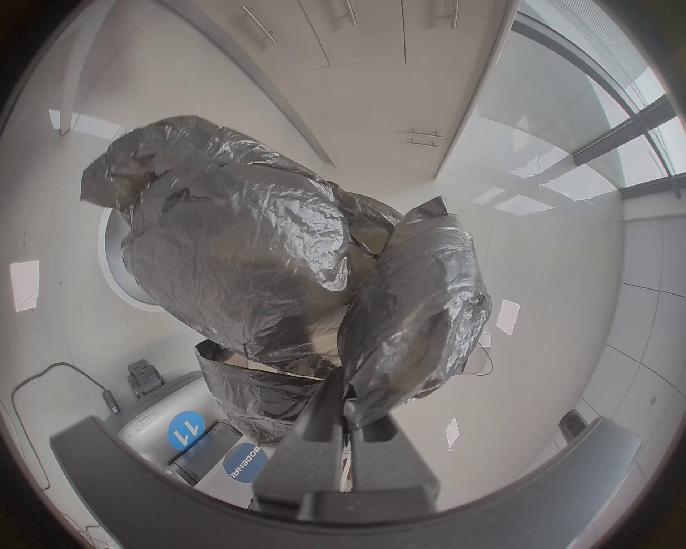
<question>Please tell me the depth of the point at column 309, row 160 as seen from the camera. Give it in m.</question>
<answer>1.011 meters.</answer>
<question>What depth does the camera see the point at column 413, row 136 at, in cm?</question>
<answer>67.8 centimeters.</answer>
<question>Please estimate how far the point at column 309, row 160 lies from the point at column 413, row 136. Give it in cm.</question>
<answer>62.4 centimeters.</answer>
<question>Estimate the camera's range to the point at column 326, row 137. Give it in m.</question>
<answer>0.822 meters.</answer>
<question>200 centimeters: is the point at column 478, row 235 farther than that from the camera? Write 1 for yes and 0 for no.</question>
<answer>0</answer>
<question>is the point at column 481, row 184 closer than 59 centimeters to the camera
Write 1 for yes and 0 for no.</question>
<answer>0</answer>
